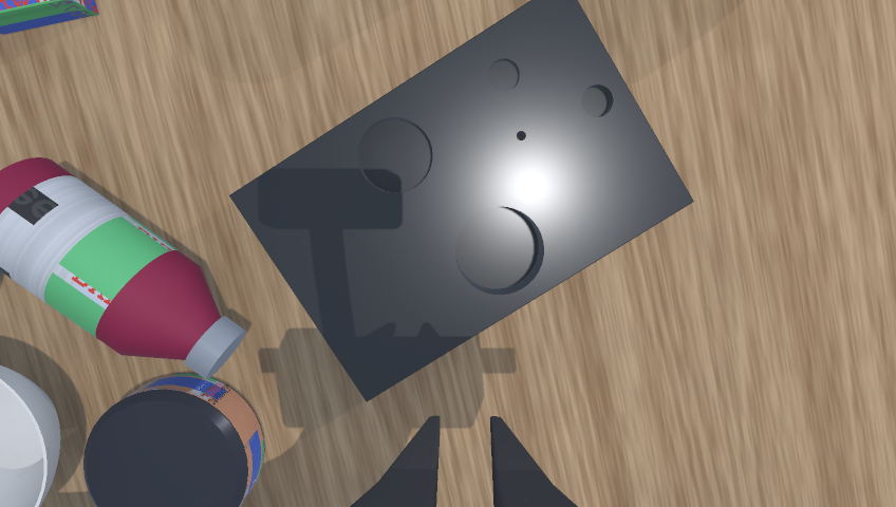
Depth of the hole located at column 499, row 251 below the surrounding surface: 1.8 cm
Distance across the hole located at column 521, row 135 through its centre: 0.5 cm
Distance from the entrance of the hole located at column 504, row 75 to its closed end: 0.4 cm
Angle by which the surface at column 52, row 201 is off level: 48 degrees
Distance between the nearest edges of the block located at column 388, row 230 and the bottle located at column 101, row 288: 3.1 cm
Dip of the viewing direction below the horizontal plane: 84 degrees
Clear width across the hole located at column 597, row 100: 1.6 cm
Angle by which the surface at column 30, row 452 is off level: 0 degrees
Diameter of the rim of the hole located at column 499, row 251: 4.5 cm
